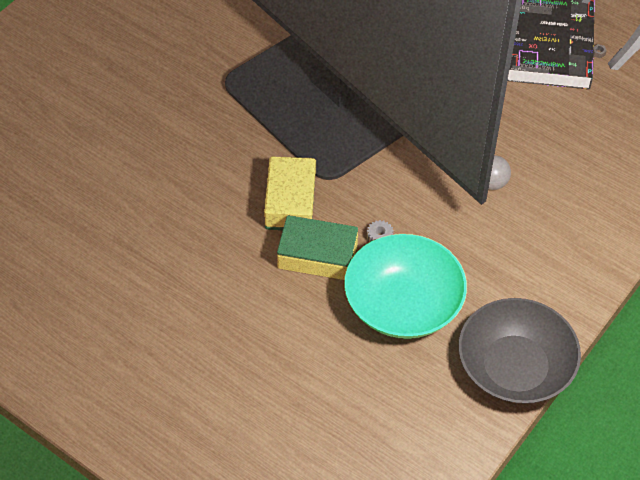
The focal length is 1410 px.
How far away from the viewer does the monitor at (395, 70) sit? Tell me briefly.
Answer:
160 cm.
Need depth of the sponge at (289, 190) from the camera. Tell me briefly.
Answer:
168 cm, roughly.
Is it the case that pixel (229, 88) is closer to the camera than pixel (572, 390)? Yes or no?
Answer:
yes
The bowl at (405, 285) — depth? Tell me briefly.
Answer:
Roughly 164 cm from the viewpoint.
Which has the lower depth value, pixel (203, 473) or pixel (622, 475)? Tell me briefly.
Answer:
Going with pixel (203, 473).
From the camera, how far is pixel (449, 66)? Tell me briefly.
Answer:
Pixel (449, 66) sits about 151 cm away.
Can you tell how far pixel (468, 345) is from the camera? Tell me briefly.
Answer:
Its depth is about 157 cm.
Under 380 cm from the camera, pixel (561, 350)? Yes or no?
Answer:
yes
